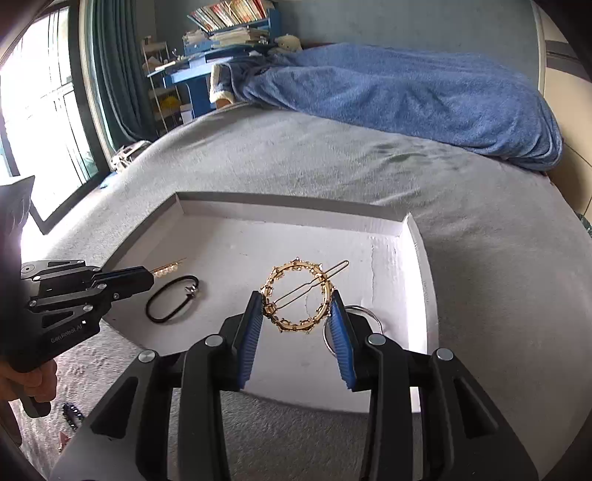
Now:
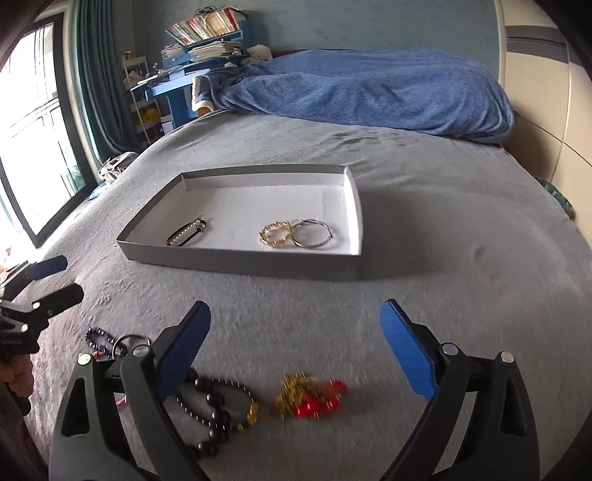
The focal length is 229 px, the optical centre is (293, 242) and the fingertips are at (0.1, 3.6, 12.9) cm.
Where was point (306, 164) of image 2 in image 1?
[348, 201]
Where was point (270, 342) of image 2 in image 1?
out of view
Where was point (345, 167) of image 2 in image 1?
[406, 213]
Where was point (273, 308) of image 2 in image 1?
[289, 454]
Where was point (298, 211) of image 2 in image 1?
[335, 278]
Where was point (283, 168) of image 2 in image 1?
[316, 203]
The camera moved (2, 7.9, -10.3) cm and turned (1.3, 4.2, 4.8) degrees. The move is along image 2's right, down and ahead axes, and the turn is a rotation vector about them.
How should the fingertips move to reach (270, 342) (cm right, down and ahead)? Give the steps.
Match in image 1: out of view, so can't triangulate
Estimated depth ≈ 17.5 cm
Right of the camera ≈ -1.9 cm
Down from the camera ≈ 8.3 cm
Offset = (right, down, depth) - fingertips = (-1.9, 8.3, 17.5) - (0.1, 3.6, 12.9) = (-2.0, 4.7, 4.6) cm
Between the fingers? no
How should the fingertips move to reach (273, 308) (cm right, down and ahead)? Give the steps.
Match in image 1: (289, 454)
Lens distortion: too large to triangulate
Estimated depth ≈ 19.9 cm
Right of the camera ≈ -1.8 cm
Down from the camera ≈ 5.9 cm
Offset = (right, down, depth) - fingertips = (-1.8, 5.9, 19.9) - (0.1, 3.6, 12.9) = (-1.9, 2.3, 7.0) cm
Between the fingers? no
